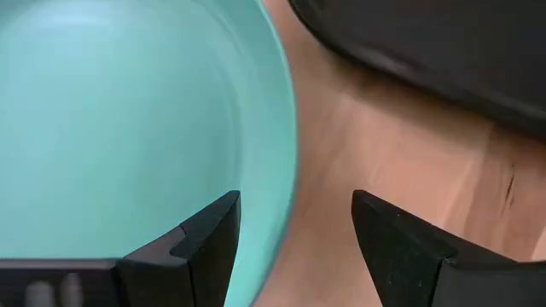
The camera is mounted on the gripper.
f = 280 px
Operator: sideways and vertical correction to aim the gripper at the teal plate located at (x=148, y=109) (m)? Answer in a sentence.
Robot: Slide 0.080 m left and 0.027 m up.
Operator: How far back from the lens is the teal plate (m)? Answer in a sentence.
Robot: The depth is 0.152 m.
